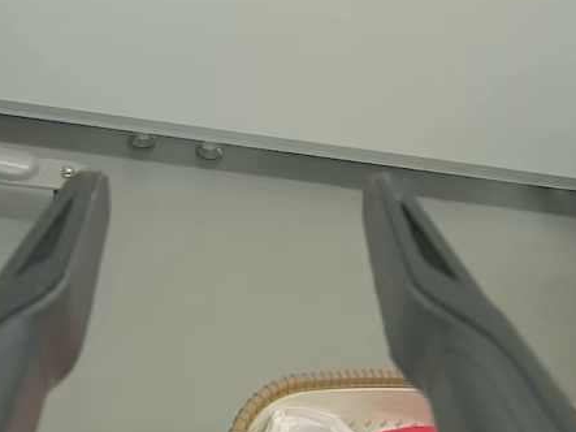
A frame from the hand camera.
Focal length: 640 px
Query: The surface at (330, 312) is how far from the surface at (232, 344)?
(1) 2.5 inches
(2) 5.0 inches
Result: 2
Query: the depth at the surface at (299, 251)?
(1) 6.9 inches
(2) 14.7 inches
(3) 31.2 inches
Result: 3
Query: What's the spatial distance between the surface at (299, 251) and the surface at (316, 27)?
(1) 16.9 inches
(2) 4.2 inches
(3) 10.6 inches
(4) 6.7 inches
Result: 3
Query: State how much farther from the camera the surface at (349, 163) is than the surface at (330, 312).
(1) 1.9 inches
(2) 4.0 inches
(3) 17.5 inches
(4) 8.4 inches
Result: 4
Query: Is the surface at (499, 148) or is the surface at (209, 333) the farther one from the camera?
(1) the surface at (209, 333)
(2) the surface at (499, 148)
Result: 2
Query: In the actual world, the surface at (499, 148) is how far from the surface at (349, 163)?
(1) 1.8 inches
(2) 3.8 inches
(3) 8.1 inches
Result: 3
